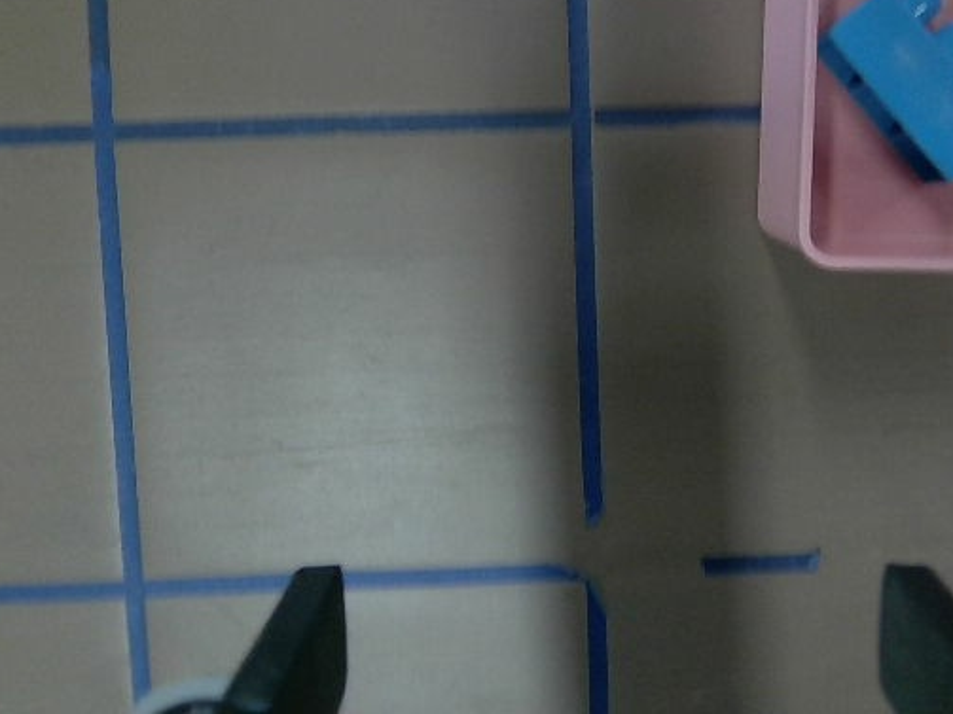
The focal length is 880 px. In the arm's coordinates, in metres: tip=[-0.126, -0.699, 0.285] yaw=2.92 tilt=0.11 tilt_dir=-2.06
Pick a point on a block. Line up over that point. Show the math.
Block: at (906, 71)
Spot straight below the gripper: (563, 370)
Error right in the image ≈ 0.164 m
Error up in the image ≈ 0.142 m
Image right, in the arm's axes = (cos(yaw), sin(yaw)) = (cos(2.92), sin(2.92)) = (-0.976, 0.220)
Image up, in the arm's axes = (-sin(yaw), cos(yaw)) = (-0.220, -0.976)
Move = error right × image right + error up × image up = 0.164 × (-0.976, 0.220) + 0.142 × (-0.220, -0.976) = (-0.191, -0.103) m
Target = tip + move = (-0.126, -0.699) + (-0.191, -0.103) = (-0.317, -0.802) m
Distance to move = √((-0.191)² + (-0.103)²) = 0.217 m
Lined up before the move (within 0.02 m)? 0.217 ≥ 0.02, so no
